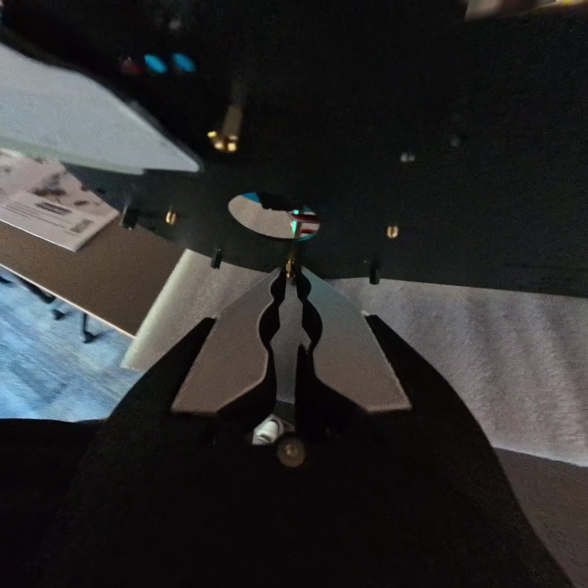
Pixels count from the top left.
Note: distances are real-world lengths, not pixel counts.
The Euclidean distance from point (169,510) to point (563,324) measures 19 centimetres.
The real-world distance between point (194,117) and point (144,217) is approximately 8 centimetres.
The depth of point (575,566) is 9 centimetres.
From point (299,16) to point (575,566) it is 18 centimetres.
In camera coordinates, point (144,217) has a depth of 13 centimetres.
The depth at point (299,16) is 4 centimetres.
